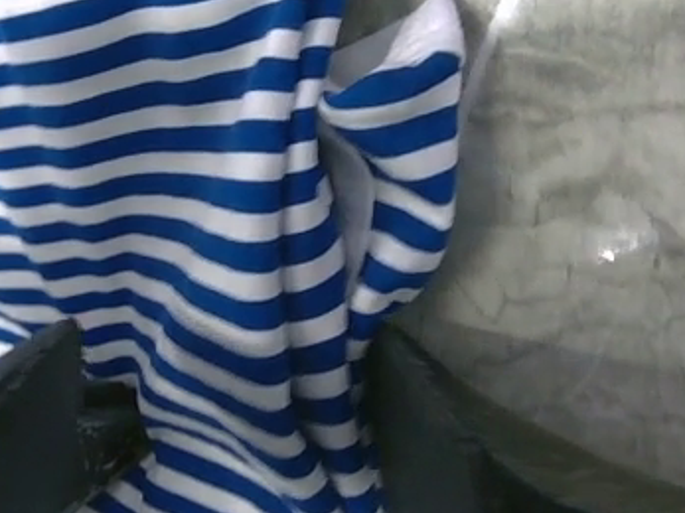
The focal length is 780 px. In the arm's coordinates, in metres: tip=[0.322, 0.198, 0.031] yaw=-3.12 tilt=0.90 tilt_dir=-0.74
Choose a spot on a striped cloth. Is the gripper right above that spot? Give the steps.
Striped cloth: pixel (58, 20)
Spot straight below the gripper: (223, 341)
Error right in the image ≈ -0.031 m
Error up in the image ≈ 0.060 m
Image right, in the arm's axes = (cos(yaw), sin(yaw)) = (cos(-3.12), sin(-3.12)) = (-1.000, -0.022)
Image up, in the arm's axes = (-sin(yaw), cos(yaw)) = (0.022, -1.000)
Move = error right × image right + error up × image up = -0.031 × (-1.000, -0.022) + 0.060 × (0.022, -1.000) = (0.032, -0.059) m
Goal = tip + move = (0.322, 0.198) + (0.032, -0.059) = (0.354, 0.139) m
Length of the move = √(0.032² + (-0.059)²) = 0.067 m
Lined up (within 0.02 m)? 0.067 ≥ 0.02, so no
